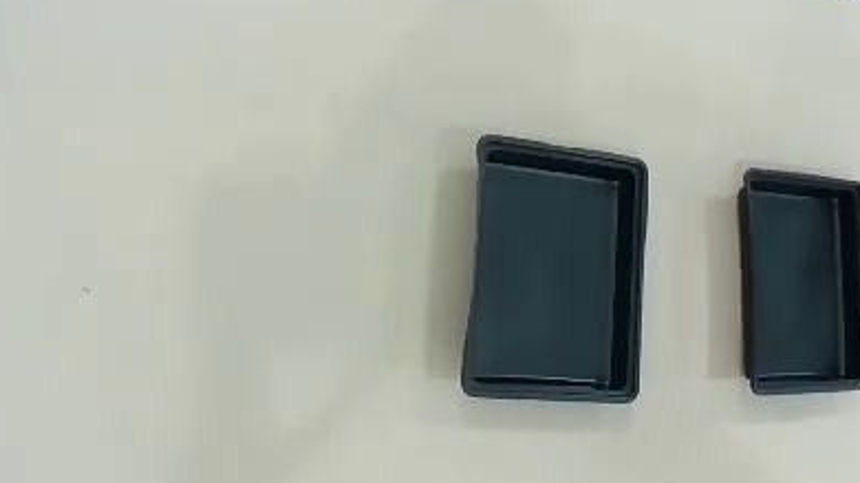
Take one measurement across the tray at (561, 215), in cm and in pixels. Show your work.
True size ~ 12.8 cm
Edges: (475, 267), (640, 273)
Size in the image = sqrt((640 - 475)**2 + (273 - 267)**2) = 165 px
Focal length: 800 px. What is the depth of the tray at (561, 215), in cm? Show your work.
Distance = focal length * true size / size in the image = 800 * 12.8 / 165 = 62.1 cm
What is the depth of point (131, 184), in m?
0.53
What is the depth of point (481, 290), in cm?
59.2
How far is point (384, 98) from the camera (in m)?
0.58
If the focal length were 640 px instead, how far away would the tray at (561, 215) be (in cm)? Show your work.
Distance = focal length * true size / size in the image = 640 * 12.8 / 165 = 49.6 cm
